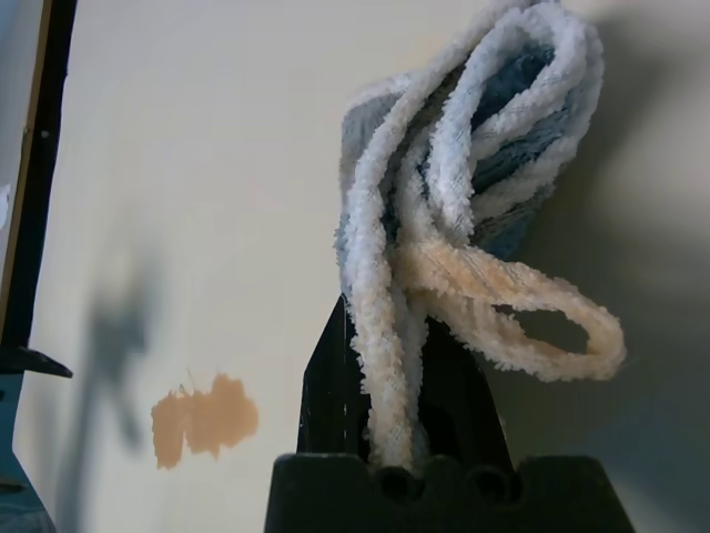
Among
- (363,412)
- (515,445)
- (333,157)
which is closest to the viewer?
(363,412)

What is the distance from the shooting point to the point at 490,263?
0.282 ft

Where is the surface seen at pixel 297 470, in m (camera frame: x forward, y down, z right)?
(0.061, 0.029, -0.007)

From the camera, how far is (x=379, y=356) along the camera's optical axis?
8.0 centimetres

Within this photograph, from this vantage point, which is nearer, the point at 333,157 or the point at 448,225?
the point at 448,225

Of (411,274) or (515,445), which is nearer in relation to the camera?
(411,274)

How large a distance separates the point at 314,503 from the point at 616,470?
0.090 meters

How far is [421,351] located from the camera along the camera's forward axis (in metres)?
0.089

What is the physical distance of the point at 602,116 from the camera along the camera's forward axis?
0.384ft

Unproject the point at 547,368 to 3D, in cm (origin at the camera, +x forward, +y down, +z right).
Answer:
(8.5, 2.0, 3.9)

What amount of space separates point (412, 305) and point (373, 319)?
1.2 centimetres

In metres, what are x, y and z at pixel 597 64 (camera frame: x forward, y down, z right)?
(0.097, -0.045, 0.056)

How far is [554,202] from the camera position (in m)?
0.125

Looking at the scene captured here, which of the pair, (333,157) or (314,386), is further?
(333,157)

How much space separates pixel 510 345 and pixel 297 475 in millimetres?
49

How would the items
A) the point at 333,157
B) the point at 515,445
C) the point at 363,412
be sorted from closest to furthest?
the point at 363,412
the point at 515,445
the point at 333,157

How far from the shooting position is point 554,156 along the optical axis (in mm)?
101

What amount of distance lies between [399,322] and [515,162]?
0.050 meters

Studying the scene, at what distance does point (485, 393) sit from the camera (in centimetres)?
8.4

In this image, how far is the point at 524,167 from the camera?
10.4 cm

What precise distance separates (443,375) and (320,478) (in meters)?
0.036

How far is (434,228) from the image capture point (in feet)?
0.298
